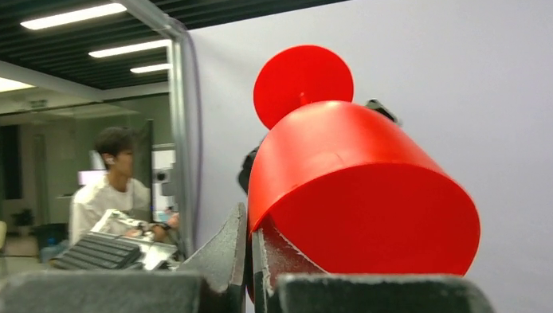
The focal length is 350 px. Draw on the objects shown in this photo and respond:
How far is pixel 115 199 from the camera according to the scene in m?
1.54

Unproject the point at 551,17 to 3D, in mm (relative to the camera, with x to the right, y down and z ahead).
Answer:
(505, -256, 679)

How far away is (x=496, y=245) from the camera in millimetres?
687

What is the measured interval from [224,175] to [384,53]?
43.8 centimetres

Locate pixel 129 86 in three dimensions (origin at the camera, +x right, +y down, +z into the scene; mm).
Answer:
(-2096, -996, 4803)

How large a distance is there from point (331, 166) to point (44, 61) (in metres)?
4.69

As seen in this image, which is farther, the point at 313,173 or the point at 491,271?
the point at 491,271

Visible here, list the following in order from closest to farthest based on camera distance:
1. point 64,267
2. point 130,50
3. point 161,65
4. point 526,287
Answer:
point 526,287
point 64,267
point 130,50
point 161,65

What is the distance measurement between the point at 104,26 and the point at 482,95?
3379mm

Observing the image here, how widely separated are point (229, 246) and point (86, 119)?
5.50m

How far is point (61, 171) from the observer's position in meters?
4.83

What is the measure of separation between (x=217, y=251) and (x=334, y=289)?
0.06 metres

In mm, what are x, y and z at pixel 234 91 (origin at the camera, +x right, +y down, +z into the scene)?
(-99, -152, 806)

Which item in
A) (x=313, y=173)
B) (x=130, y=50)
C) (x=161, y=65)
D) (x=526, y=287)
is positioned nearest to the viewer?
(x=313, y=173)

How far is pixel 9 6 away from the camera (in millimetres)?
2726

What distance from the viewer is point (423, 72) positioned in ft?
2.37

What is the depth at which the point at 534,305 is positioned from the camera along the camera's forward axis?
2.203ft

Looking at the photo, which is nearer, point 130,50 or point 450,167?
point 450,167

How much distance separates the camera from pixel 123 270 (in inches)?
28.64

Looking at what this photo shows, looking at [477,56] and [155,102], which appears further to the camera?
[155,102]

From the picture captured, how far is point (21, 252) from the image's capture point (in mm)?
4848

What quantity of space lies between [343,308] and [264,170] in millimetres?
100

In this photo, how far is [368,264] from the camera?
0.15m
